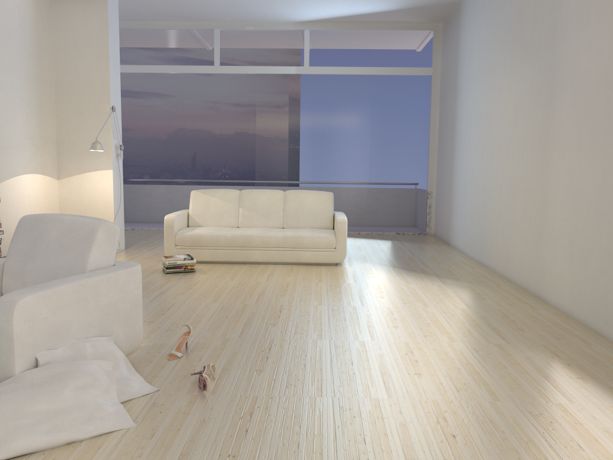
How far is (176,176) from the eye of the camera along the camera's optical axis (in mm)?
14102

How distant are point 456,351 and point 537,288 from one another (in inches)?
74.9

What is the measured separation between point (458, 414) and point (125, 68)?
8.50 metres

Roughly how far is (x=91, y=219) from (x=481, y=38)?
18.3ft

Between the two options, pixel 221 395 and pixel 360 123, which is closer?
pixel 221 395

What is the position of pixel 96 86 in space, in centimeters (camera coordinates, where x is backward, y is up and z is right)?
(-665, 180, -263)

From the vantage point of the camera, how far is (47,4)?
21.2 ft

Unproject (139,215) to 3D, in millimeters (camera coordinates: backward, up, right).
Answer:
(-10573, 280, -3321)

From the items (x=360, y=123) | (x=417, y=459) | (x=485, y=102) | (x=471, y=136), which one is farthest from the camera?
(x=360, y=123)

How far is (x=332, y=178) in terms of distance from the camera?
929 cm

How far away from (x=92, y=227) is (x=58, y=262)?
0.86ft

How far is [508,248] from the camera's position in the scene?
5612 mm

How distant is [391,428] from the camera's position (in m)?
2.35

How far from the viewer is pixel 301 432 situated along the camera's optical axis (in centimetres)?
230

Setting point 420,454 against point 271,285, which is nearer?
point 420,454

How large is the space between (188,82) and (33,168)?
27.7 ft

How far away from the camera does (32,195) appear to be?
6.21m

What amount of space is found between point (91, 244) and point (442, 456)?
2.04m

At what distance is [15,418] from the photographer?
2125 millimetres

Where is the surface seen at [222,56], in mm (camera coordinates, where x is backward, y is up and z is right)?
(-15055, 4915, -2385)

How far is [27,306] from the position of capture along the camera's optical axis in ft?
7.62

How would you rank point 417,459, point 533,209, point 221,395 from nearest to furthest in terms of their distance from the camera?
point 417,459 → point 221,395 → point 533,209

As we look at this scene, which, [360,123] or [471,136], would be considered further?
[360,123]
